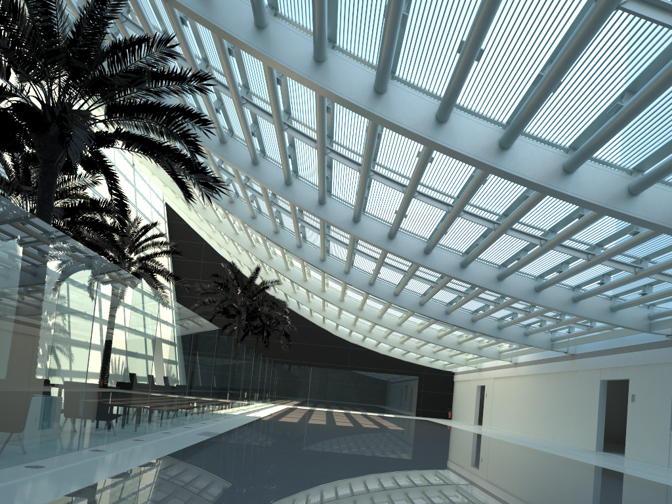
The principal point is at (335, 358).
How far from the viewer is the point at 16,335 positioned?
589 centimetres

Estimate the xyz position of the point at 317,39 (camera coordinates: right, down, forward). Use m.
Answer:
(-0.24, -4.19, 7.50)

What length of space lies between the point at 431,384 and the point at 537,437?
15.8 metres

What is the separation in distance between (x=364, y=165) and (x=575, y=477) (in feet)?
22.6

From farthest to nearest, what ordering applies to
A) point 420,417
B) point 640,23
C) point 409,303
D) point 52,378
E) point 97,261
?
1. point 420,417
2. point 640,23
3. point 409,303
4. point 97,261
5. point 52,378

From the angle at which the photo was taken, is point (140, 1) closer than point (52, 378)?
No

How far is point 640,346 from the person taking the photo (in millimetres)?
15911

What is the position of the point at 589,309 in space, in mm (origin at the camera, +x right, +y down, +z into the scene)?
(6231, -1205, 14056)

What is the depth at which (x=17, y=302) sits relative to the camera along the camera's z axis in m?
5.85

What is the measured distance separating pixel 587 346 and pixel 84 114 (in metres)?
16.8

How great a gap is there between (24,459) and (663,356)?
48.0 feet

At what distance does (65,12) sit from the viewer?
13752 mm

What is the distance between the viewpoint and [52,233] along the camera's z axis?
21.1ft

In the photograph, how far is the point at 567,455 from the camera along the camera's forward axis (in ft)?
51.3

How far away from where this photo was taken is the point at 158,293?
414 inches

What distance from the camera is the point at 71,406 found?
7.32 metres

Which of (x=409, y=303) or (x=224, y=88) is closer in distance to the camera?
(x=224, y=88)

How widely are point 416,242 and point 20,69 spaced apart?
8.98 m

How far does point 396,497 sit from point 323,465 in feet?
8.00

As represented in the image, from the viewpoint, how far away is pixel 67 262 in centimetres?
685

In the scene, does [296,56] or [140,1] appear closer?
[296,56]

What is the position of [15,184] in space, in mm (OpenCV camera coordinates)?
(-7589, -4113, 13545)

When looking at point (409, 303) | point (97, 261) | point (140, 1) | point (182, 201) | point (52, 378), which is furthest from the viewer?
point (182, 201)
